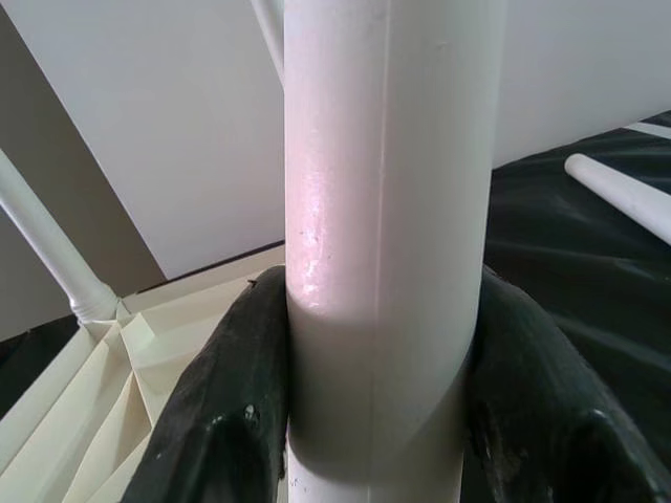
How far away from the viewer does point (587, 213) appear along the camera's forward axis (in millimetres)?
438

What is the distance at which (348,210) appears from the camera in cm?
6.3

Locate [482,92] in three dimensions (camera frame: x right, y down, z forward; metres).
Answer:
(0.022, -0.022, 0.062)

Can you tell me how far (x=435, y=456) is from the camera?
2.80 inches

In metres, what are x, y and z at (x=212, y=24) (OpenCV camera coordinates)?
(-0.144, -0.259, 0.501)

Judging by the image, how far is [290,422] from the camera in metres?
0.078

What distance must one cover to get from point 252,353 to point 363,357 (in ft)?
0.055

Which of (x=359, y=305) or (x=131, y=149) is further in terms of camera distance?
(x=131, y=149)

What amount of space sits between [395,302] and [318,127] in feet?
0.094

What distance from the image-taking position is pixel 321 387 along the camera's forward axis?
0.231 ft

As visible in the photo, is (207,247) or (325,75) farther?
(207,247)

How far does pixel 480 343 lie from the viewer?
0.227 ft

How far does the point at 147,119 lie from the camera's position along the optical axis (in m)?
0.548

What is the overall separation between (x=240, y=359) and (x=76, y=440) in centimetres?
38.6

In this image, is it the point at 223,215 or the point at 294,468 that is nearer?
the point at 294,468

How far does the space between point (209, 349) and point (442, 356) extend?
36 millimetres

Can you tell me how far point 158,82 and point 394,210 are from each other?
55.7 cm

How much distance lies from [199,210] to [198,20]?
234 millimetres

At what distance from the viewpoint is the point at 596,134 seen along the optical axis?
1.740 ft

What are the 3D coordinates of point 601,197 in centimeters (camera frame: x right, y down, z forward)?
(28.2, -4.9, 44.9)

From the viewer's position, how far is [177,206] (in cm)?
58.6
